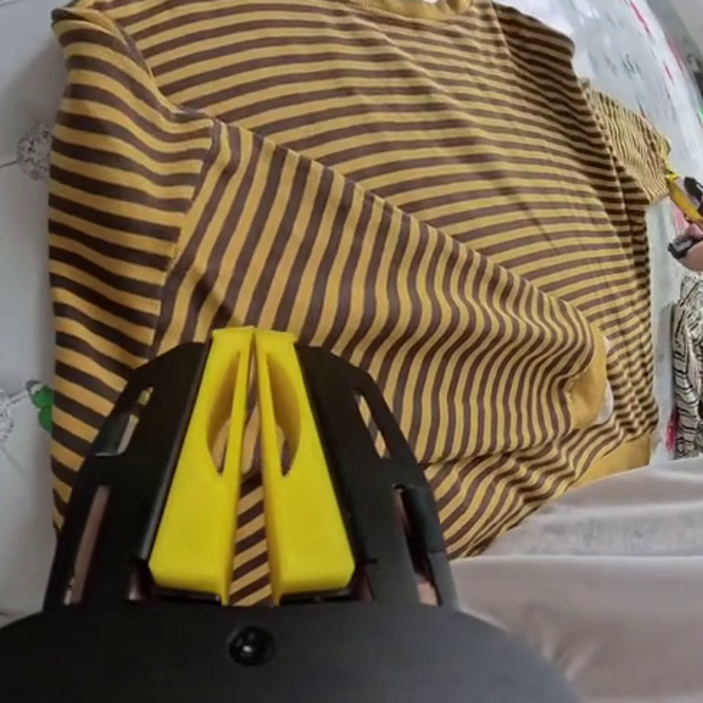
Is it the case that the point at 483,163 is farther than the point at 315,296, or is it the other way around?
the point at 483,163

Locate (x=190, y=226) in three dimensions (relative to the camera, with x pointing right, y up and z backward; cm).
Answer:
(-9.3, 7.4, -21.8)

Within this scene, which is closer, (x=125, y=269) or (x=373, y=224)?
(x=125, y=269)

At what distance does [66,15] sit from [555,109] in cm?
55.7

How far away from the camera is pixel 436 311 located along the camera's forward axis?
0.312 m

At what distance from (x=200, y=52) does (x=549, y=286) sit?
1.332ft

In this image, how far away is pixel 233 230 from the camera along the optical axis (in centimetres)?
23.6

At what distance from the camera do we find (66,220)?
0.180 metres

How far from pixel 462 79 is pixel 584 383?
0.361 meters

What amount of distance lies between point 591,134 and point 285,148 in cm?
46.5

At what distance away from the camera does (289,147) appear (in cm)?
26.4

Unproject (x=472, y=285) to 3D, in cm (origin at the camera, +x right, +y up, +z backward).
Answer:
(10.6, 5.6, -34.7)

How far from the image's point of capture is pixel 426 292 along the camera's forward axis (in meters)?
0.314

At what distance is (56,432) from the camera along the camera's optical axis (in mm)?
178

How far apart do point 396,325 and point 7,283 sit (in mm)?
261

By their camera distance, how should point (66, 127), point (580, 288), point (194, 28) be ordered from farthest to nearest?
1. point (580, 288)
2. point (194, 28)
3. point (66, 127)

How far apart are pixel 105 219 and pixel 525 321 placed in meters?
0.351

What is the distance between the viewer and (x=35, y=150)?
18.1cm

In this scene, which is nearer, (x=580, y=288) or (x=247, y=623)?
(x=247, y=623)

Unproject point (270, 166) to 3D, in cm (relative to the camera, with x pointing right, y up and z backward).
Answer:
(-5.1, 12.6, -25.2)

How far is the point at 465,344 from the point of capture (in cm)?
33.8

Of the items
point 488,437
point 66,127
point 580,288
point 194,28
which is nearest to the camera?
point 66,127

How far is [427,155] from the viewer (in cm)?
33.4
